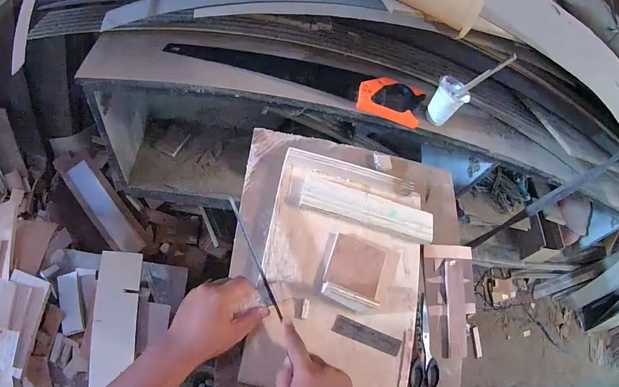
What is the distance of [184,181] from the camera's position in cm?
103.3

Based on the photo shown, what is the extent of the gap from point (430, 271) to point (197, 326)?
38.6 cm

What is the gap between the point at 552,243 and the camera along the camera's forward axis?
110.1 centimetres

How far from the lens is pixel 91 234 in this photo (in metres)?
1.220

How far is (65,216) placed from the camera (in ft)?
3.887

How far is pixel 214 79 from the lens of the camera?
569mm

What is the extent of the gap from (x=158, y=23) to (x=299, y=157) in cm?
39.1

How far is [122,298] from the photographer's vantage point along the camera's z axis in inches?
27.64

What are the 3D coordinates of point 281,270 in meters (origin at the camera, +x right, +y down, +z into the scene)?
(-0.038, 0.106, 0.459)

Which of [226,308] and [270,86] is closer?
[226,308]

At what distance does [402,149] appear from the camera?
1111 millimetres

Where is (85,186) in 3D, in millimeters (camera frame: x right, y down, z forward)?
(-954, -54, 1227)

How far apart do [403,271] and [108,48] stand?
27.42 inches

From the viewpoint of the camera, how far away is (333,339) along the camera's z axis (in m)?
0.431

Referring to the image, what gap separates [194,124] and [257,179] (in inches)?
22.16

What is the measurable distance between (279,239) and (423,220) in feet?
0.786

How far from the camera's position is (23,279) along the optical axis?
601 mm

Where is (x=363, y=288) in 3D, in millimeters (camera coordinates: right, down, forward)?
(80, 135, 475)

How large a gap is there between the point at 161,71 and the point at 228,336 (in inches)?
18.44
